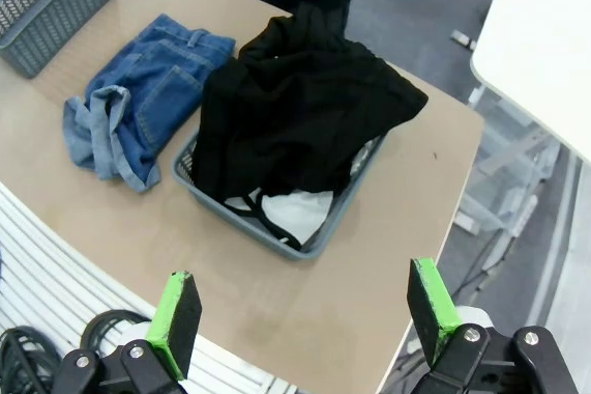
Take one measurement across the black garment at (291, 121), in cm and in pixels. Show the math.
Actual size ≈ 22.8 cm
Opposite edges: (230, 60), (349, 178)
Apparent size = √((349 − 230)² + (178 − 60)²) = 168 px
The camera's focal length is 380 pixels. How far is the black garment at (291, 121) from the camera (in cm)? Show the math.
Depth = focal length × actual size / apparent size = 380 × 22.8 / 168 = 51.6 cm
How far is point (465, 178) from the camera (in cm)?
65.9
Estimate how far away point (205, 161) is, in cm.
49.3
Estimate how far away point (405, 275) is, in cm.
58.3
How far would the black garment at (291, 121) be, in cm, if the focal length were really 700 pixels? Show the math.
Depth = focal length × actual size / apparent size = 700 × 22.8 / 168 = 95.0 cm
